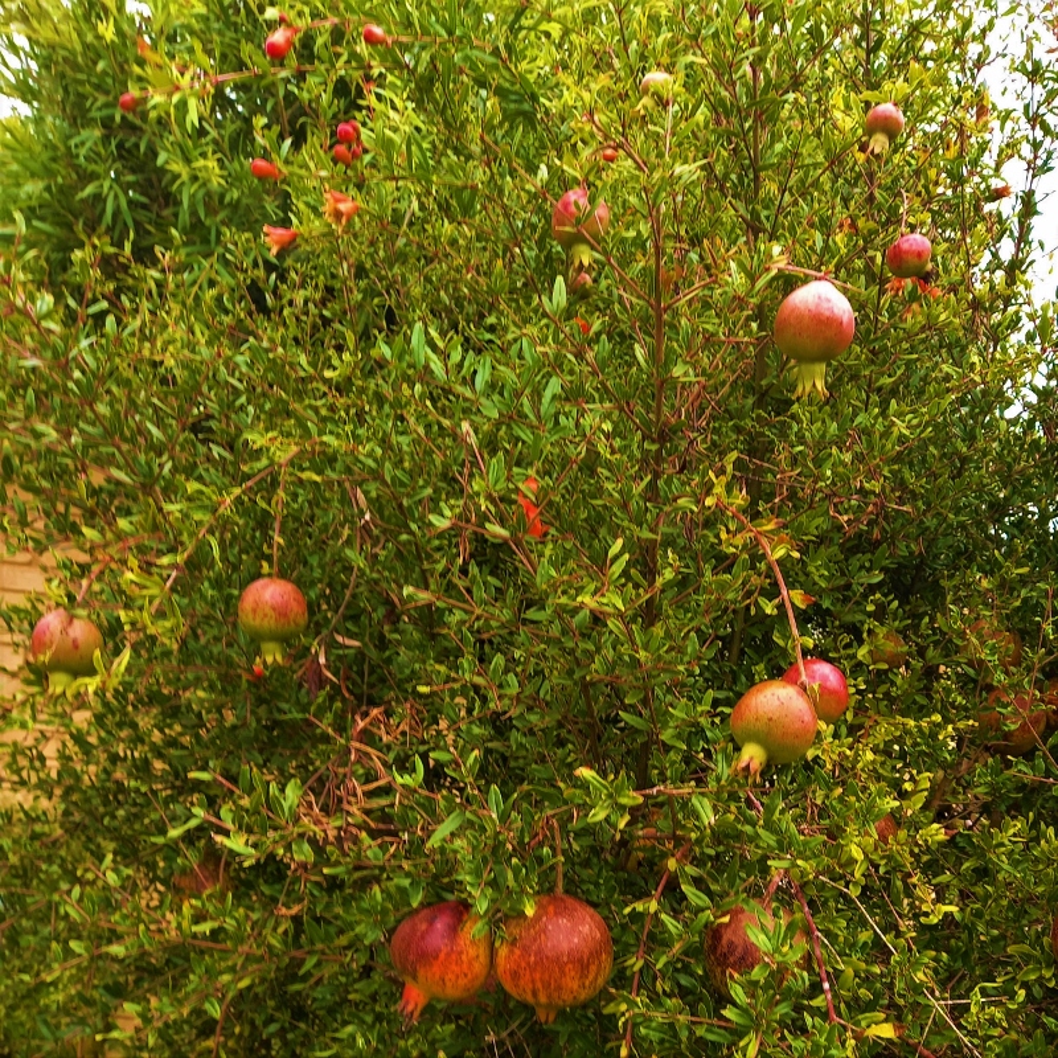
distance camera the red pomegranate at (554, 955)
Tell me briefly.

I'd say 98.4 centimetres.

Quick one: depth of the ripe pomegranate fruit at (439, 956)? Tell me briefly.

It's about 101.7 centimetres away.

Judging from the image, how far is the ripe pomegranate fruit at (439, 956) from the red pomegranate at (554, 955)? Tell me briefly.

~8.8 centimetres

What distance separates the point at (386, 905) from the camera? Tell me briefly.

The point at (386, 905) sits about 108.2 centimetres away.

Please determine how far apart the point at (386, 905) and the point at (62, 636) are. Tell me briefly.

Roughly 34.5 centimetres in a straight line.

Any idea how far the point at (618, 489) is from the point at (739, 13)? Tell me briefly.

It's about 37.6 centimetres.

